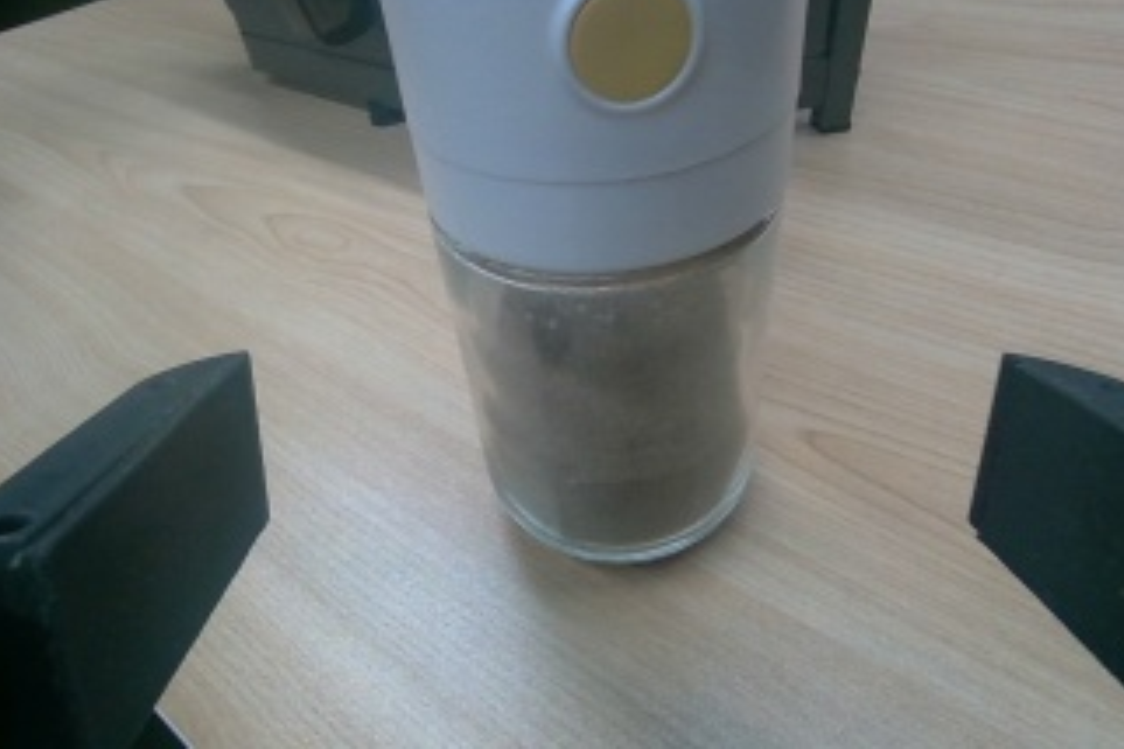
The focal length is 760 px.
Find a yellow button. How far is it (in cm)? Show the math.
Pixel: (635, 22)
Edge pixels: (572, 38), (691, 38)
Apparent size = 691 - 572 = 119 px
Physical size ~ 1.4 cm
Depth = focal length * physical size / apparent size = 760 * 1.4 / 119 = 8.9 cm
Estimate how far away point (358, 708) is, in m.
0.144
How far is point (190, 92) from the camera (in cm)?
40.1
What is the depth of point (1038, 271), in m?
0.220
